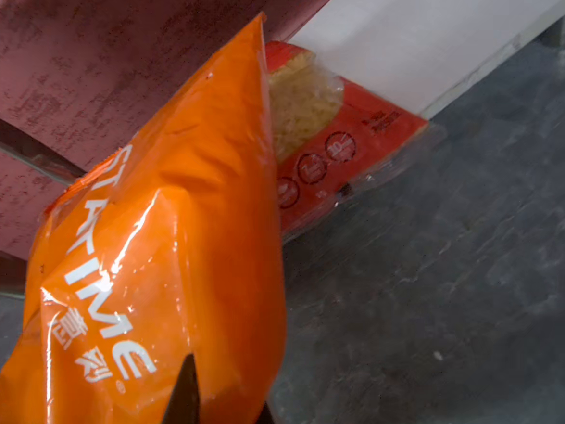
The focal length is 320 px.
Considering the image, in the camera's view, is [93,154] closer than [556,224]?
No

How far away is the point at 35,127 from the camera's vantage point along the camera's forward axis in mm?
477

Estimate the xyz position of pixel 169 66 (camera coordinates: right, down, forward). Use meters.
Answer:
(-0.186, -0.226, 0.497)

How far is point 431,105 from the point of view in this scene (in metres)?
0.285

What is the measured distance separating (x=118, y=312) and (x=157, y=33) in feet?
1.553

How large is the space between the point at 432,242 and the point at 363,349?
10.1cm

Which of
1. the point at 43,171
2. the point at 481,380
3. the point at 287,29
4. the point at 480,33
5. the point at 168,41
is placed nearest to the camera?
the point at 481,380

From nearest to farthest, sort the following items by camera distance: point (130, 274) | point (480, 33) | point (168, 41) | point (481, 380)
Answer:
point (130, 274)
point (481, 380)
point (480, 33)
point (168, 41)

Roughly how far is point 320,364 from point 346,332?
35 millimetres

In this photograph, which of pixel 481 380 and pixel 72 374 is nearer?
pixel 72 374

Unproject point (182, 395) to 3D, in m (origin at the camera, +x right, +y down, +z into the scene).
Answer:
(-0.023, 0.039, 0.074)

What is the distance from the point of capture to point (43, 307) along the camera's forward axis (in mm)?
110

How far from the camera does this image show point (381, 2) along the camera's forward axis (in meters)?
0.352

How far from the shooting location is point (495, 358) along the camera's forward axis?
0.866 feet

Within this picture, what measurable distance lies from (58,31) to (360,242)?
1.556 ft

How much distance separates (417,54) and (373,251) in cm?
16.7

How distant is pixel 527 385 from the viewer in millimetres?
253

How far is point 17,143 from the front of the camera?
29.9 cm

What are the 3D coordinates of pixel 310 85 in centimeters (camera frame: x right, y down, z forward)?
(2.2, -10.4, 29.0)

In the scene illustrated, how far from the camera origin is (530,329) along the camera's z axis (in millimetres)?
262

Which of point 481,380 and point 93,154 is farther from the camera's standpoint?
point 93,154

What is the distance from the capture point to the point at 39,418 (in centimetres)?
11.3

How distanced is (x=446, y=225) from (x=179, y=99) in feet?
0.853
